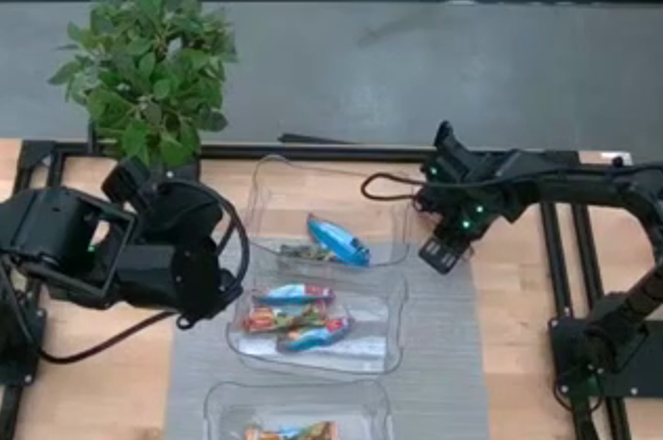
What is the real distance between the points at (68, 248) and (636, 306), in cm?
70.2
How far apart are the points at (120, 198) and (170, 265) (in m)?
0.180
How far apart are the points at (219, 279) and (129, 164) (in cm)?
14.6
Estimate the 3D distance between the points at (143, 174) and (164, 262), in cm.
17.0
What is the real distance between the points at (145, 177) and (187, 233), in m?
0.085
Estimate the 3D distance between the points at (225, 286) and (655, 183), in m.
0.473
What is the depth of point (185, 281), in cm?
54.7
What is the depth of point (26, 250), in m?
0.516
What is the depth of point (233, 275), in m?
0.670
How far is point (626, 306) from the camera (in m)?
0.867
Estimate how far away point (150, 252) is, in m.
0.541
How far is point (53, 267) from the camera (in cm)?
53.2
